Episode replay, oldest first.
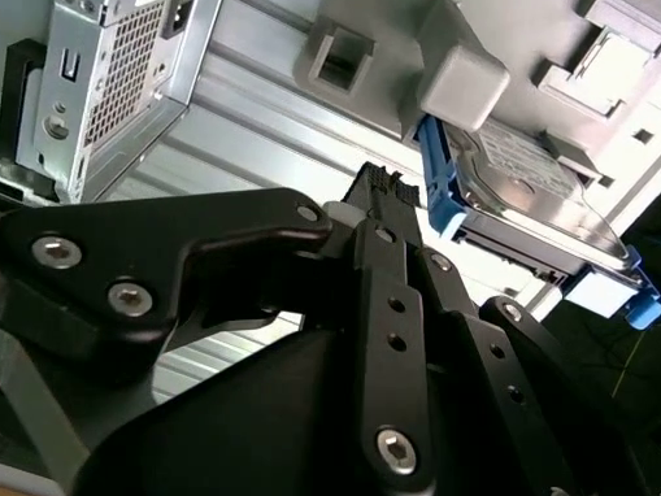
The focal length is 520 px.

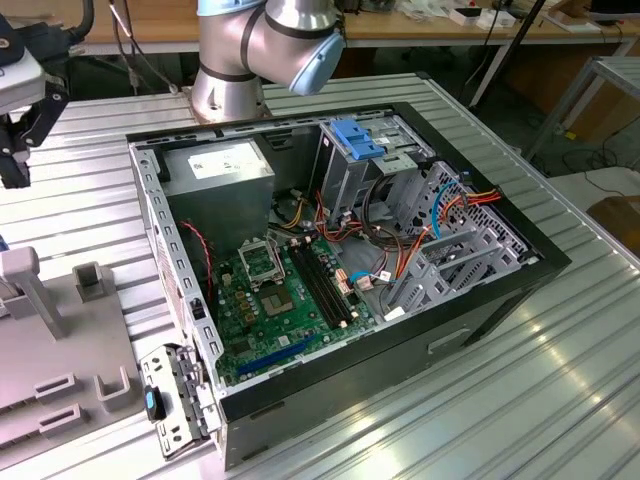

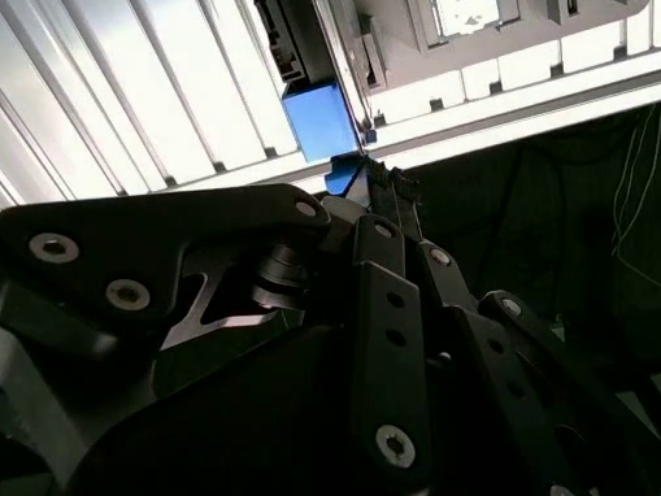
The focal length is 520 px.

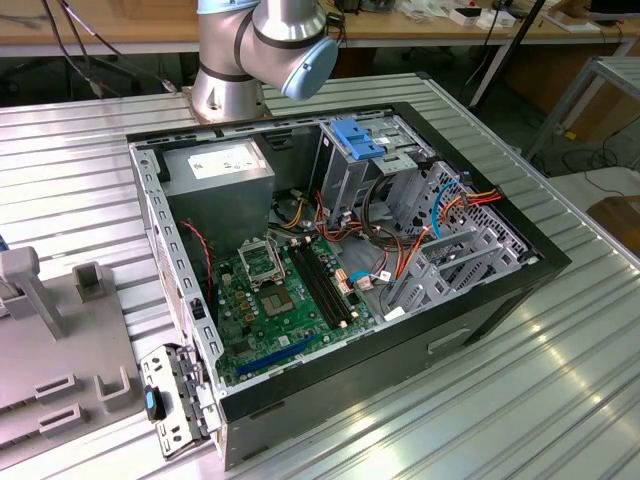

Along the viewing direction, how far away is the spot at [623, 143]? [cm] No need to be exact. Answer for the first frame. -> 35 cm
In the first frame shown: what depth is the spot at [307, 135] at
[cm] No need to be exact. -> 37 cm
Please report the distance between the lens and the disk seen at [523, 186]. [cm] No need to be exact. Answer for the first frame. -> 25 cm
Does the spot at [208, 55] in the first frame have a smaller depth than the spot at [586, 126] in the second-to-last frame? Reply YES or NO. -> YES
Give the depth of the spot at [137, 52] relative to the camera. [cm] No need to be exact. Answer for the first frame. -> 26 cm
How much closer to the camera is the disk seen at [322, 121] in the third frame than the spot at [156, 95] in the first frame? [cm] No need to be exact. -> 14 cm
